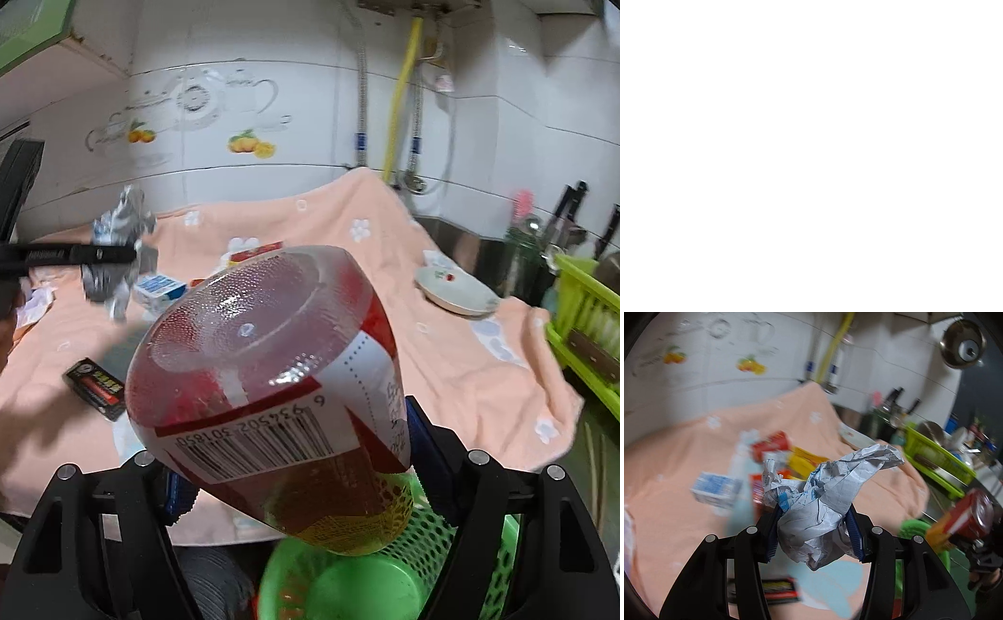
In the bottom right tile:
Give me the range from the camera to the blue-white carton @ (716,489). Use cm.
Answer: 25.3 cm
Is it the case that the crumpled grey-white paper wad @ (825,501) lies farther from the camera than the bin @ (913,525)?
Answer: no
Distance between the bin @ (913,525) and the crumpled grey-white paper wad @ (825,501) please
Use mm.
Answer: 457 mm
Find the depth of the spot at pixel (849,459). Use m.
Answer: 0.102 m
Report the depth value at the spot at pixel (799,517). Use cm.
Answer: 9.2 cm
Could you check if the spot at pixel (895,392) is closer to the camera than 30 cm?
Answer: no
